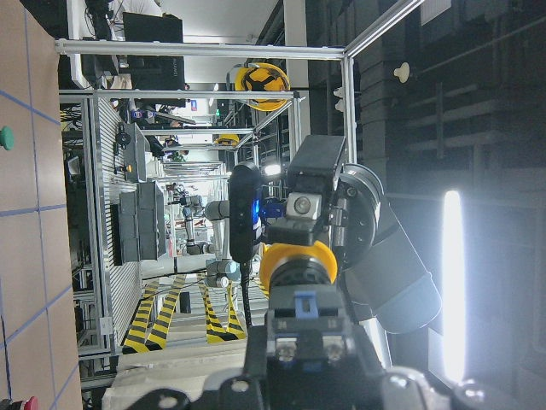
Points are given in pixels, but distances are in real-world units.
Calculate the distance from the point at (165, 92) to the point at (34, 237).
Around 1.038 m.
What distance is the point at (374, 354) from the camera at?
It's roughly 0.125 m from the lens.
Not the pixel distance, the real one: how far is the point at (49, 383) from the point at (38, 190)?
Best guess: 0.464 m.
